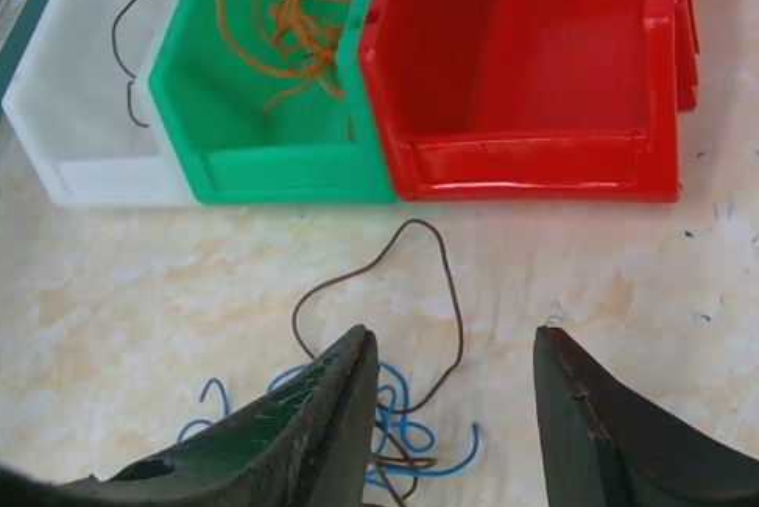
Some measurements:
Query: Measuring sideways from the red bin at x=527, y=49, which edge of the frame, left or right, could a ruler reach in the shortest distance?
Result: right
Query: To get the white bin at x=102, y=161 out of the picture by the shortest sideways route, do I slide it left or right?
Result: left
